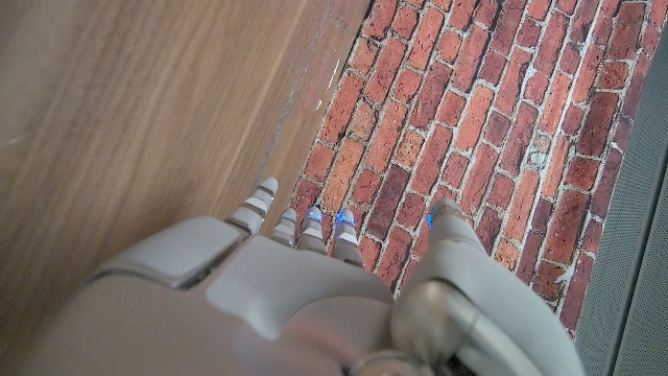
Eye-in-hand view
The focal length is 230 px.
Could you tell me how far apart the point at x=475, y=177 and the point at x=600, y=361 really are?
Approximately 120.2 cm.
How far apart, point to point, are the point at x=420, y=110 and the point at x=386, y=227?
Approximately 30.5 cm.
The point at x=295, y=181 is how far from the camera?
Approximately 57.5 cm.
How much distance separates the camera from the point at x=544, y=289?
Approximately 61.2 cm.
